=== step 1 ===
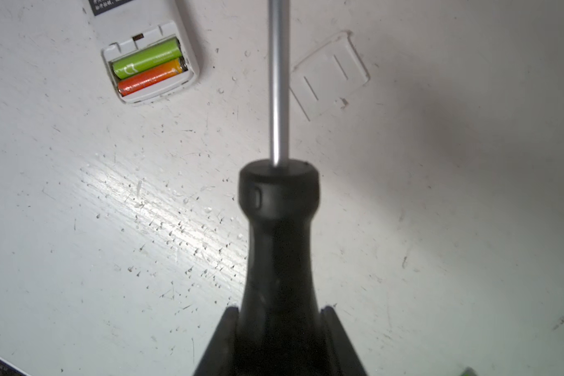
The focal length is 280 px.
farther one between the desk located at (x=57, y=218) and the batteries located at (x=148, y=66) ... The desk.
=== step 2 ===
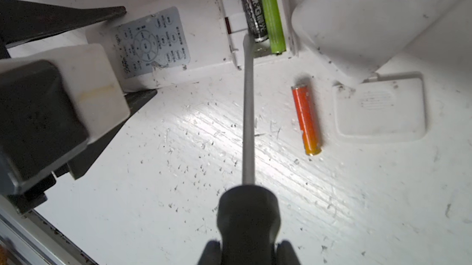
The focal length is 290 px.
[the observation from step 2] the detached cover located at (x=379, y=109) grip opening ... 33 mm.
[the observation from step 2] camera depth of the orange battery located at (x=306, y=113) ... 177 mm.
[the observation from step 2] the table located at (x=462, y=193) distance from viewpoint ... 163 mm.
